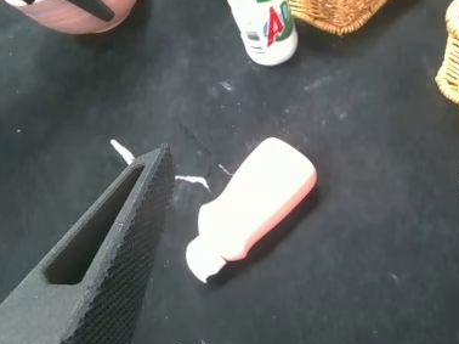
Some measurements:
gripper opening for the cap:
2.5 cm
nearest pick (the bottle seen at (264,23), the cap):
the cap
